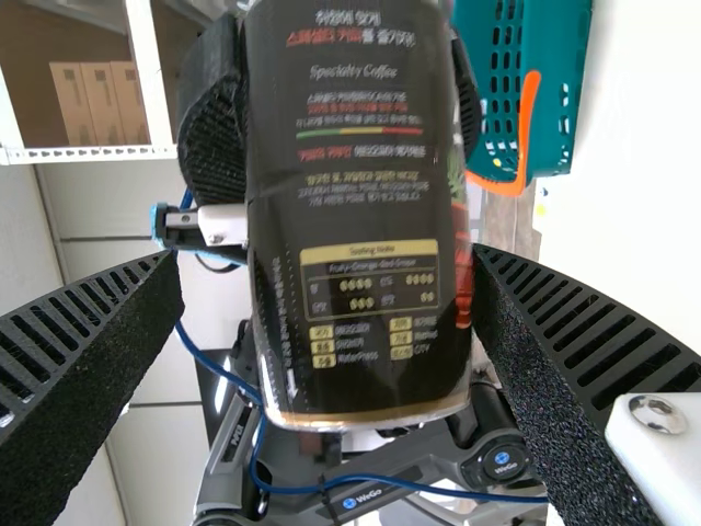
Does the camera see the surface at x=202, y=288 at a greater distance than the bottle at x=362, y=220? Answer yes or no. Yes.
